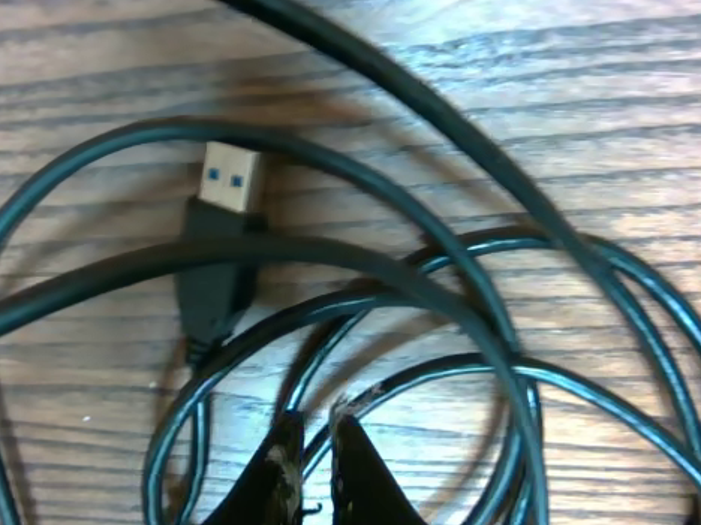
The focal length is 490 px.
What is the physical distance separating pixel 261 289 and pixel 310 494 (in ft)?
0.194

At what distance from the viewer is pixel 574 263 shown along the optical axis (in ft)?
0.375

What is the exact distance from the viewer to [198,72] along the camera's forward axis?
96 mm

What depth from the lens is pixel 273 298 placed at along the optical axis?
0.111 m

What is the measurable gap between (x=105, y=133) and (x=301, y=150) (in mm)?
40

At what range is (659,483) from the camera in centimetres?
13.5

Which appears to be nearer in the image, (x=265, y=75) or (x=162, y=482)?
(x=265, y=75)

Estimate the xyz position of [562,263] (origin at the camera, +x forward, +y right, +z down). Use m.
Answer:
(0.114, 0.048, 0.000)

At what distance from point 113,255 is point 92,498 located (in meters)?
0.068

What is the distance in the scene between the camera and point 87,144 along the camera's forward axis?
0.097 metres

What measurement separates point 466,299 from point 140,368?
0.079 metres

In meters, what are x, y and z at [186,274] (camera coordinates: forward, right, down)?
(0.099, -0.034, 0.002)

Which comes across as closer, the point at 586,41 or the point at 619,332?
the point at 586,41

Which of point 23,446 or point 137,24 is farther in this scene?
point 23,446

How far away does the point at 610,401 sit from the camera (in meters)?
0.120

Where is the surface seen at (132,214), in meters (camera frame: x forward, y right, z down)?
(0.103, -0.047, -0.010)

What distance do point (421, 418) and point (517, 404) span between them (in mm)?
23

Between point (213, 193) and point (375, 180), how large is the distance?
0.110 ft

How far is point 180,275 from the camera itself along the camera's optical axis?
0.100 meters

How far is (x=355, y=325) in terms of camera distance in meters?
0.115

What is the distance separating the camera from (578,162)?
108 mm
